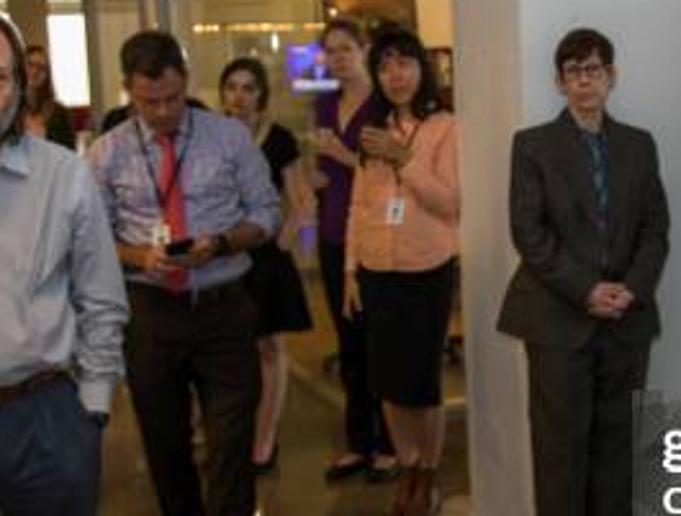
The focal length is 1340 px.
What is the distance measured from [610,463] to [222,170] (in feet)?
4.89

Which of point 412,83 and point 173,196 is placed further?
point 412,83

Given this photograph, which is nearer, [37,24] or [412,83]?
[412,83]

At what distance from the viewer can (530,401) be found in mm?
4150

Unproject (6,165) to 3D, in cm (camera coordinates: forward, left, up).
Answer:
(288, 68, 19)

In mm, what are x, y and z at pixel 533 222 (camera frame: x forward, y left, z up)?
(3988, -576, 108)

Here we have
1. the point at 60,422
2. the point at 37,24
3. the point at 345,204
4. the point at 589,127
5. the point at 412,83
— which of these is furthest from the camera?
the point at 37,24

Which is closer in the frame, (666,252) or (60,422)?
(60,422)

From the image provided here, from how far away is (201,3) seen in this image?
9193 millimetres

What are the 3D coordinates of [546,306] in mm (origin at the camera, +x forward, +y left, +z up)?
(4032, -622, -148)

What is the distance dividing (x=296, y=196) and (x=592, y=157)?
2109 mm

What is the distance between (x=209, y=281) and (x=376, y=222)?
101 centimetres

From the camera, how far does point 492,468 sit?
4642mm

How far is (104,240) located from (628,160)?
1.71 meters

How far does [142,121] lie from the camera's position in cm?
414

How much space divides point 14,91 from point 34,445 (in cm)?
74

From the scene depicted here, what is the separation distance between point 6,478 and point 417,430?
2.30 m

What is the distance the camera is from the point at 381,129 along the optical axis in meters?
4.88

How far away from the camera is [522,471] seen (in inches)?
173

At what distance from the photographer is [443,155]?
4.79 m

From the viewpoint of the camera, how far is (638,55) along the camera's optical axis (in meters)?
4.21

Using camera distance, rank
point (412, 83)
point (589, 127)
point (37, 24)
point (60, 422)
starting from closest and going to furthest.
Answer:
point (60, 422) < point (589, 127) < point (412, 83) < point (37, 24)

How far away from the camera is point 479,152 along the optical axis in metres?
4.54
